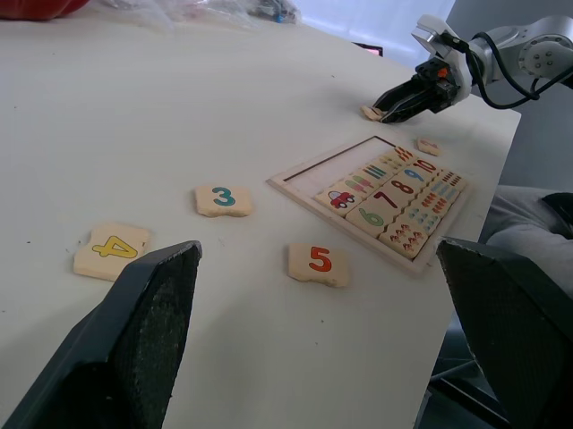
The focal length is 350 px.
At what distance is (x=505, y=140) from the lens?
21.60 inches

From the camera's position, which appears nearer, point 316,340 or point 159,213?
point 316,340

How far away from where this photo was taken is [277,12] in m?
0.818

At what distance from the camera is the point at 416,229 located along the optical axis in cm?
26.8

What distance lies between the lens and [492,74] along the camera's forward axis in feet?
1.487

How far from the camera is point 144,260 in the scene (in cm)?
7.7

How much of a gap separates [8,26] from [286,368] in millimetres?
463

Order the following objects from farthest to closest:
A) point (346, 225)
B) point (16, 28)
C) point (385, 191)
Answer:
point (16, 28), point (385, 191), point (346, 225)

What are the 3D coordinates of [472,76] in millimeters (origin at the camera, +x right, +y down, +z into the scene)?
(235, -179, 446)

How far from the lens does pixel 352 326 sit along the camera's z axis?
0.185 m

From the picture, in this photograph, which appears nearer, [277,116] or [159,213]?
[159,213]

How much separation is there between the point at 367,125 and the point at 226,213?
273 millimetres

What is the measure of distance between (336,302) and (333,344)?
27mm

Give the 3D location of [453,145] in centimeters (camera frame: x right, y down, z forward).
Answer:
(21.8, -9.4, 46.4)

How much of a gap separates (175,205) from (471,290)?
0.181 meters

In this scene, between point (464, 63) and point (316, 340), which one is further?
point (464, 63)

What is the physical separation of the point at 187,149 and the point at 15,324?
171mm

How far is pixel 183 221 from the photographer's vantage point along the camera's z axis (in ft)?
0.697

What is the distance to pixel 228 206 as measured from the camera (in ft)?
0.751

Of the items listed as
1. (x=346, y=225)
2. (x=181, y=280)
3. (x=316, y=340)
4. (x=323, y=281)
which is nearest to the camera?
(x=181, y=280)

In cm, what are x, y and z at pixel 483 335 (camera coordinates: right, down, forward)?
(4.3, 2.6, 7.8)

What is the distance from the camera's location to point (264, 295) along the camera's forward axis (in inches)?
7.30

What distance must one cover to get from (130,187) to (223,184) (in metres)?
0.062
